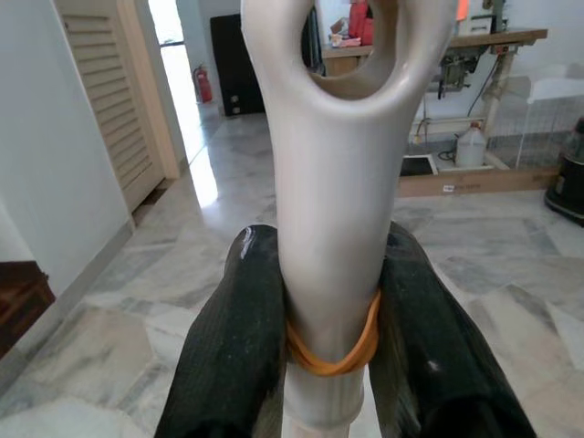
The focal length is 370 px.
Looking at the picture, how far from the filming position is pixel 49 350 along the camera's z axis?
3.675 ft

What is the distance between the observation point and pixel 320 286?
6.6 cm

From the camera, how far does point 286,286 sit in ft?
0.234

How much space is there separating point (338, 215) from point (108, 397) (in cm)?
113.2

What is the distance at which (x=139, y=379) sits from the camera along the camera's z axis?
1.002 meters

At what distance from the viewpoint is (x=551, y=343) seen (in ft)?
3.248

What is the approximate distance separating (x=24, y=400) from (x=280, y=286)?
1.247m

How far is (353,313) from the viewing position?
70 millimetres

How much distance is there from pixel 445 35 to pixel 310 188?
37 millimetres

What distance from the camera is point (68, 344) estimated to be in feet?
3.728

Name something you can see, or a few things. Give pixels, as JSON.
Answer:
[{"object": "orange rubber band", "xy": [337, 367]}]

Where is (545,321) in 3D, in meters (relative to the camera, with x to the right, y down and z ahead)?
(0.705, 0.297, 1.054)

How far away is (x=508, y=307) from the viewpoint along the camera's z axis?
111.0 centimetres

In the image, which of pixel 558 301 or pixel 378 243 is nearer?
pixel 378 243

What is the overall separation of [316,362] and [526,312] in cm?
123.8

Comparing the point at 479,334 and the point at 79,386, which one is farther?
the point at 79,386

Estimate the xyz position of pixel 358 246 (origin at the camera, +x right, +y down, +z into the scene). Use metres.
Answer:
(0.010, 0.005, 0.063)
